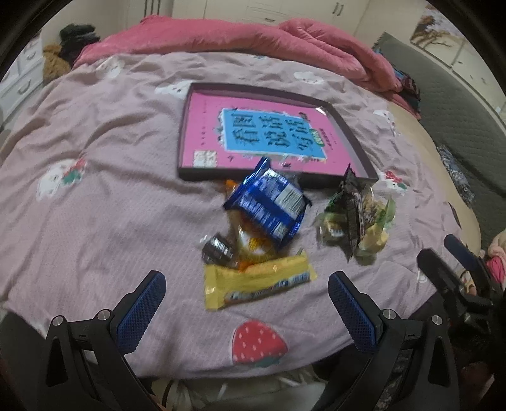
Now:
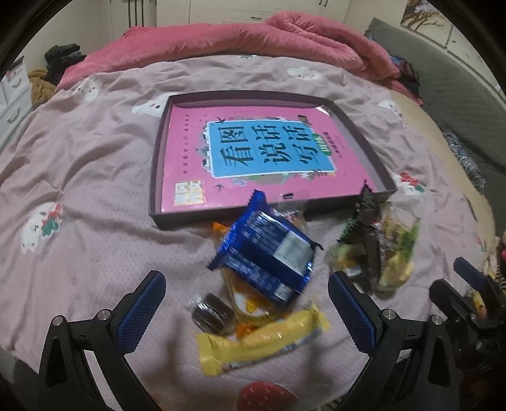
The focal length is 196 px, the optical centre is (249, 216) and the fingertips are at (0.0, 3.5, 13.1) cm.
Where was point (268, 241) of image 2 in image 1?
[271, 190]
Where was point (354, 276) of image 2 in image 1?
[337, 237]
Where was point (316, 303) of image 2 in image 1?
[306, 253]
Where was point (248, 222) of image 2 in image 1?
[257, 175]
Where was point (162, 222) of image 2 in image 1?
[186, 173]
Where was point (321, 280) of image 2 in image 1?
[310, 238]
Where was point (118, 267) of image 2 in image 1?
[140, 208]
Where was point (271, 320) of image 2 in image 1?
[268, 259]
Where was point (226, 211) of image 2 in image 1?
[239, 172]
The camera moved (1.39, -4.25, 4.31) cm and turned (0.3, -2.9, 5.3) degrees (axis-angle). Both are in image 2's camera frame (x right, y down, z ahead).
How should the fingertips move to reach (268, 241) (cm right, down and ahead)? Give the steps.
Match in image 1: (271, 190)
Lens distortion: small
With the camera's turn undone = (271, 190) rotated by (-0.3, 2.9, -5.3) degrees = (279, 188)
Shift in y = 188 − 241 = -53 px
Pixels from centre = 188 − 216 = -28 px
Depth = (focal length × move down − pixels from centre × move ahead) ÷ shift = (196 × (-4.25) − (-28) × 4.31) ÷ (-53) = (-833 − (-120.68)) ÷ (-53) = -712.32 ÷ (-53) = 13.4 cm
Right of the camera = (x − centre x) × depth ÷ focal length = (268 − 249) × 13.4 ÷ 196 = 1.3 cm
Down from the camera = (y − centre y) × depth ÷ focal length = (241 − 216) × 13.4 ÷ 196 = 1.7 cm
Offset = (right, down, depth) − fingertips = (1.3, 1.7, 13.4) − (0.0, 3.5, 13.1) = (1.3, -1.8, 0.3) cm
Would the fingertips close on that exact spot? maybe
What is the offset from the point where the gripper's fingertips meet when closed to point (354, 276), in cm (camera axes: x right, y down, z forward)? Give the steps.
Match in image 1: (337, 237)
Lens distortion: too large to triangulate
Estimated depth ≈ 16.6 cm
Right of the camera ≈ 10.3 cm
Down from the camera ≈ 5.9 cm
Offset = (right, down, depth) − fingertips = (10.3, 5.9, 16.6) − (0.0, 3.5, 13.1) = (10.3, 2.4, 3.5) cm
Would the fingertips close on that exact spot? no
